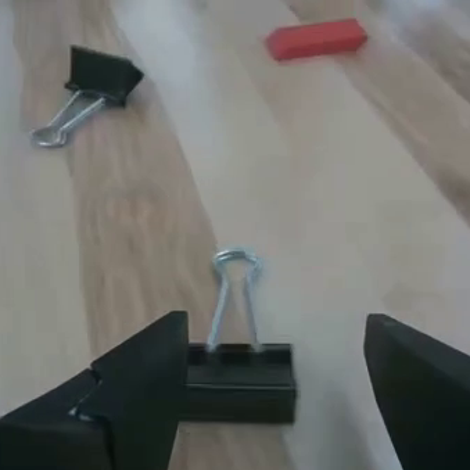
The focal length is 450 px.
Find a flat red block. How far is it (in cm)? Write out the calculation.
Pixel: (315, 40)
Edge pixels: (267, 46), (366, 33)
Span in pixels = √((366 - 267)² + (46 - 33)²) = 100 px
Physical span ≈ 5.2 cm
Distance from the camera = focal length × physical span / span in pixels = 450 × 5.2 / 100 = 23.4 cm
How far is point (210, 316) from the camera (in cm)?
14.1
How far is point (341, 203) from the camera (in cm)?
16.9
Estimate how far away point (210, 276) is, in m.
0.15
